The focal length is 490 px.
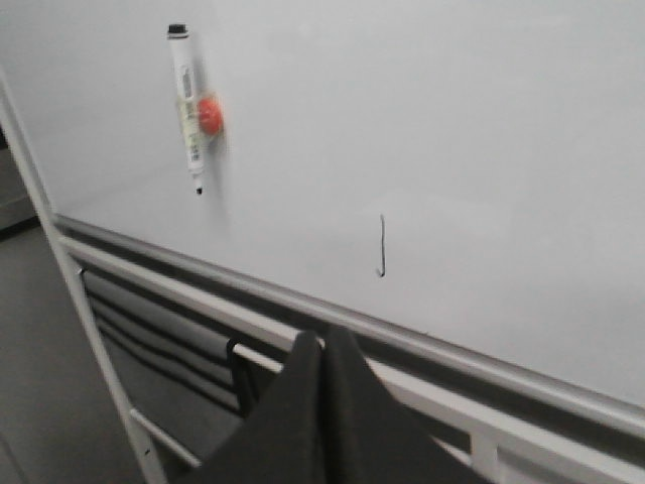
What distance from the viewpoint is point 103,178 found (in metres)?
0.59

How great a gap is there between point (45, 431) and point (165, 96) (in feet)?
2.70

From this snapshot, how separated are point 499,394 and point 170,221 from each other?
0.36 metres

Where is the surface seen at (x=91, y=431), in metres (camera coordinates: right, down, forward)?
(-0.478, 0.405, 1.011)

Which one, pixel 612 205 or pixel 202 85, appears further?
pixel 202 85

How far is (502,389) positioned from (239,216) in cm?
25.6

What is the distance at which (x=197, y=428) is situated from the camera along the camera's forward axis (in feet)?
2.45

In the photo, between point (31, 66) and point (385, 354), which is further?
point (31, 66)

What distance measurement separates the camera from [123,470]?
1096mm

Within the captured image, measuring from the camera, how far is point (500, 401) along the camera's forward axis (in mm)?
345

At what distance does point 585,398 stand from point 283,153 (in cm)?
25.6

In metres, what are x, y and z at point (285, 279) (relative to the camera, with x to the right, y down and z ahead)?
(-0.037, 0.043, 0.440)

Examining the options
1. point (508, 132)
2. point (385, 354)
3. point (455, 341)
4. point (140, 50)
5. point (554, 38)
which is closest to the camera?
point (554, 38)

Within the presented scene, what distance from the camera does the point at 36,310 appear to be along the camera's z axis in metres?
0.88

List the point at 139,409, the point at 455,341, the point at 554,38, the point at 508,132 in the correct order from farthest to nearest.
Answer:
1. the point at 139,409
2. the point at 455,341
3. the point at 508,132
4. the point at 554,38

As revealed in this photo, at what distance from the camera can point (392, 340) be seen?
0.38 m

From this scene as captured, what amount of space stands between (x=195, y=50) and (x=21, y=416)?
85.6 centimetres

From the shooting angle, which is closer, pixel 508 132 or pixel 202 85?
pixel 508 132

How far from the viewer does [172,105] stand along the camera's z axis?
1.434ft

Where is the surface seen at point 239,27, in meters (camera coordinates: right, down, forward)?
(-0.061, -0.143, 0.349)

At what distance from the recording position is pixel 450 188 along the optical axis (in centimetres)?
29.3

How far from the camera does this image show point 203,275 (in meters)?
0.54

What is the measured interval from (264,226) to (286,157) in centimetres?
7.8
